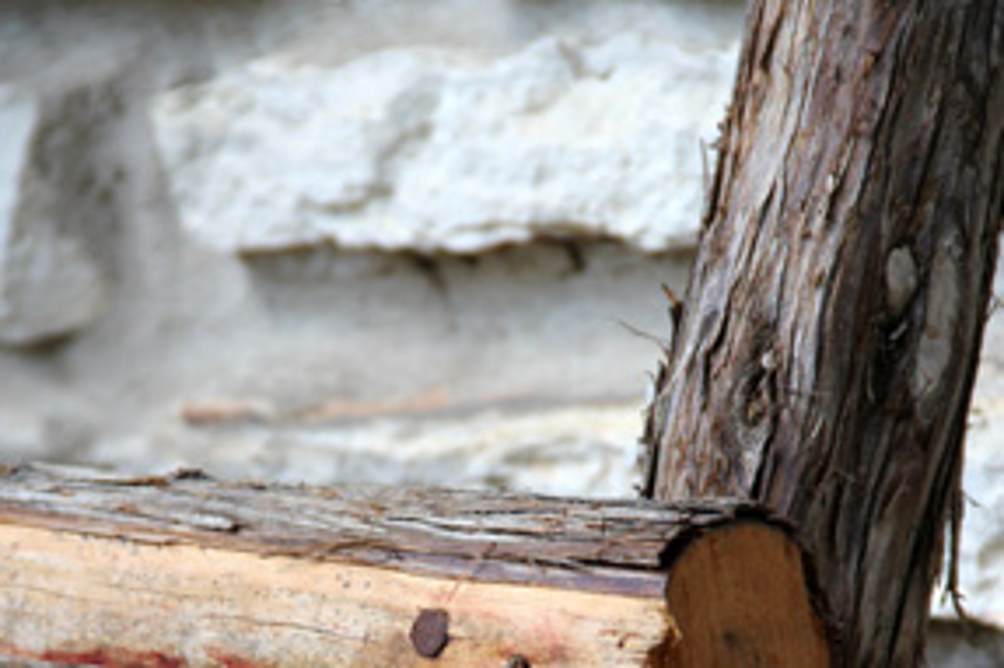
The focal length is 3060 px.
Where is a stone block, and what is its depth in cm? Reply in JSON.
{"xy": [456, 148], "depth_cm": 138.4}
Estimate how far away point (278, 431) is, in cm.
145.2
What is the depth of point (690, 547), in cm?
99.8
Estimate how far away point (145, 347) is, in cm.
150.1
